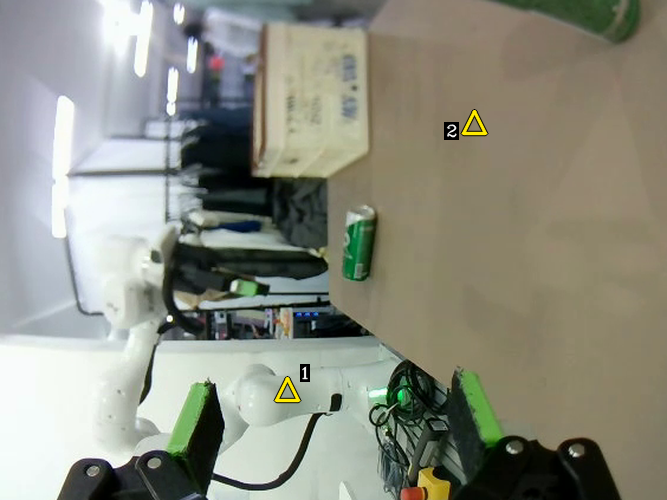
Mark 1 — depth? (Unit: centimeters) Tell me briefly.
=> It's 91.0 centimeters away.
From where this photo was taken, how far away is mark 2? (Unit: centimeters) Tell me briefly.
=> It's about 43.9 centimeters away.
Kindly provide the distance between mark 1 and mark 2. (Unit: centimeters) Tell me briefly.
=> Best guess: 69.8 centimeters.
